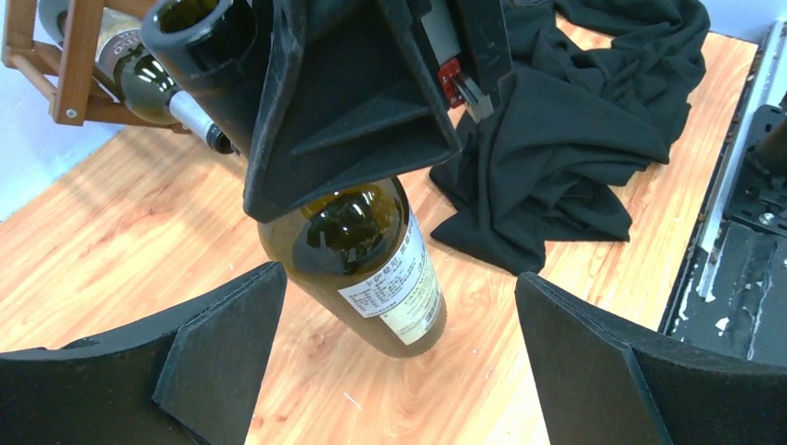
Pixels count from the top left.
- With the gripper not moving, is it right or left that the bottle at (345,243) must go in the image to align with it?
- Right.
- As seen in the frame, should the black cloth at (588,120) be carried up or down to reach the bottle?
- Down.
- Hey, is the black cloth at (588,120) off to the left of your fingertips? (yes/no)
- No.
